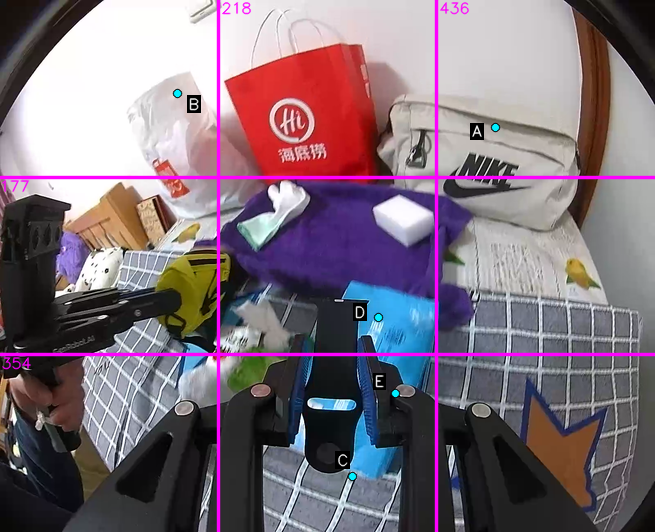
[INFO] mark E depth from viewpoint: 78 millimetres.
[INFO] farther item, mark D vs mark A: Mark A.
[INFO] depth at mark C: 167 millimetres.
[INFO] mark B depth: 300 millimetres.
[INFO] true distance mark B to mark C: 605 millimetres.
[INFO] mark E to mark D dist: 129 millimetres.
